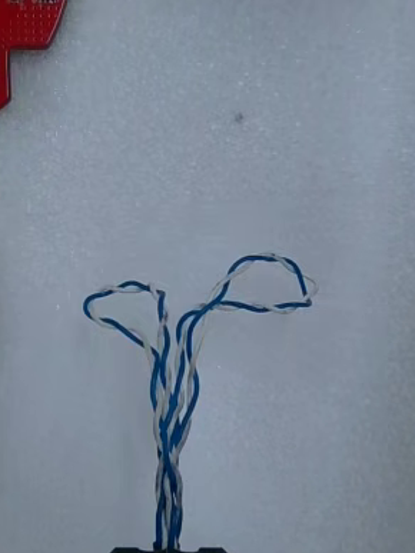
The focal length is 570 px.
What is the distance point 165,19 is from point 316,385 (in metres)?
0.107

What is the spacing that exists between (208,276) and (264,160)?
1.36 inches

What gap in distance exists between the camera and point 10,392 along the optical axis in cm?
15.2

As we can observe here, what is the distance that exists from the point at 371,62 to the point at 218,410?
0.102 metres

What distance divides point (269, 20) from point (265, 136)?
0.100 ft

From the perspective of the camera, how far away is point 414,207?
15.7 centimetres

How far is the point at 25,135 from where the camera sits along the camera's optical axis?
0.490 ft

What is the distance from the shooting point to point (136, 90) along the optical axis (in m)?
0.151

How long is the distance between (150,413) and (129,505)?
0.027 meters

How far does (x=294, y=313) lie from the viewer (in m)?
0.156

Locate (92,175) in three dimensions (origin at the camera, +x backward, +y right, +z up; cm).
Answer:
(-15.1, -3.1, 2.7)

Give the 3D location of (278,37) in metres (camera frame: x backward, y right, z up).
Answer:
(-0.152, 0.019, 0.063)

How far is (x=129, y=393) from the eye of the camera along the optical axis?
0.154 m

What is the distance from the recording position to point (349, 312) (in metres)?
0.157

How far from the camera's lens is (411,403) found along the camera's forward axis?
0.159 meters

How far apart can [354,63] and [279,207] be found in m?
0.043

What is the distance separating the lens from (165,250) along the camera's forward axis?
0.153m

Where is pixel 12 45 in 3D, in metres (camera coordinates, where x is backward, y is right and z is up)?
(-0.145, -0.051, 0.060)
